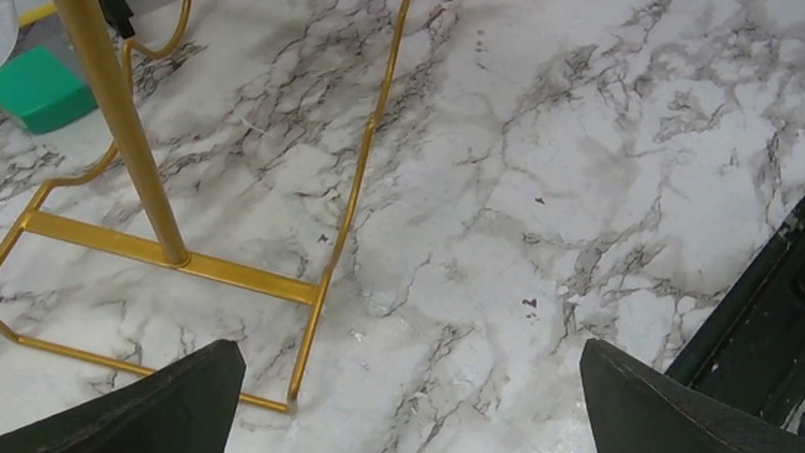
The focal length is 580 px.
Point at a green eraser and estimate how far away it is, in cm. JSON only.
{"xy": [32, 87], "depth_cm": 33.8}
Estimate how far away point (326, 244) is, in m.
0.358
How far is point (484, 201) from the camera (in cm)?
39.5
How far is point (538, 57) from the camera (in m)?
0.460
